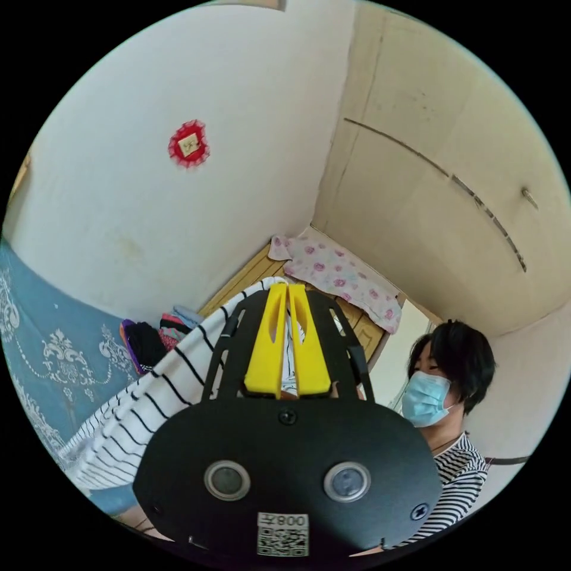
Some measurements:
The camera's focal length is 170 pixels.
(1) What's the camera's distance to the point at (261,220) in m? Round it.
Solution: 2.0m
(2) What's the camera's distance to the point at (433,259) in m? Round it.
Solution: 1.9m
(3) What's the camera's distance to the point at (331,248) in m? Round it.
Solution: 2.7m
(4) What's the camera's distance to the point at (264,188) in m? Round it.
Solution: 1.6m
